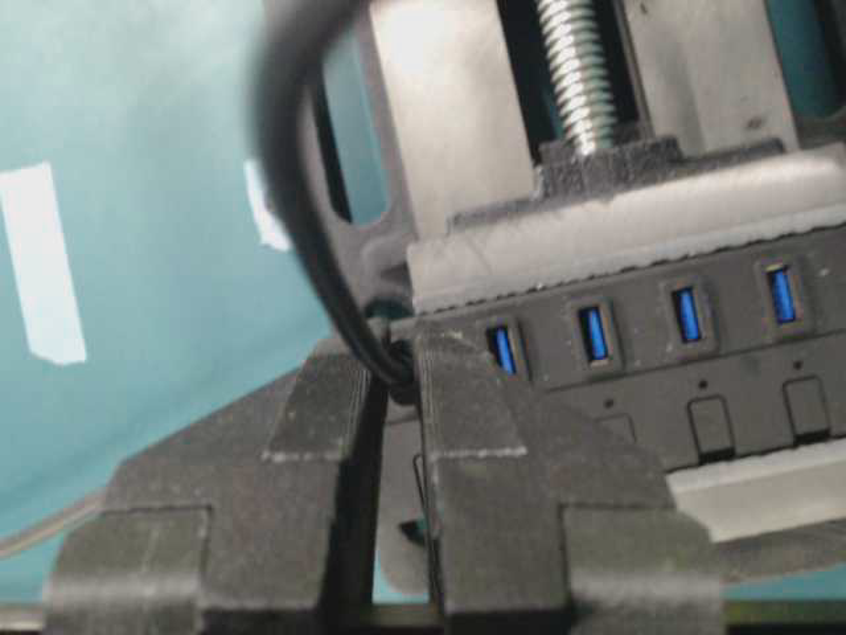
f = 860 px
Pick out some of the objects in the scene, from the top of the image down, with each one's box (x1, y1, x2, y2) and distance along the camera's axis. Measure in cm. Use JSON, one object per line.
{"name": "white tape strip", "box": [245, 159, 292, 253], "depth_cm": 25.9}
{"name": "white tape strip", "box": [0, 163, 87, 365], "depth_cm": 26.6}

